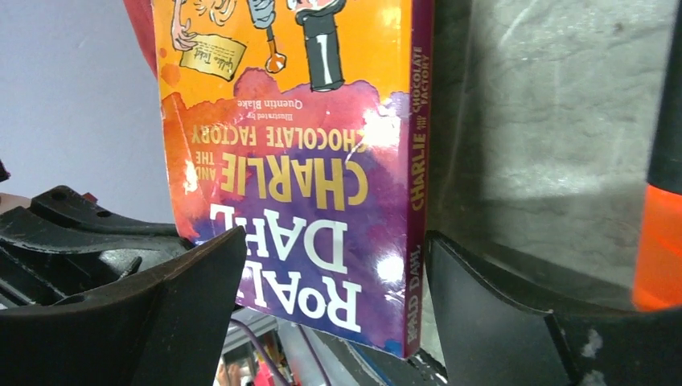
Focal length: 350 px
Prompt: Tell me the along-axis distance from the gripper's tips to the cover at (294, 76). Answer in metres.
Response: roughly 0.041 metres

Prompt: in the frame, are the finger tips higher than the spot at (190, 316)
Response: yep

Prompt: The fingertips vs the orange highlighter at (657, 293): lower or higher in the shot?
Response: higher

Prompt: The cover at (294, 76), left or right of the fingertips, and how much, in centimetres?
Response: left: 1.5 centimetres

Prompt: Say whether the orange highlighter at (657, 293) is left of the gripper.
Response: nope

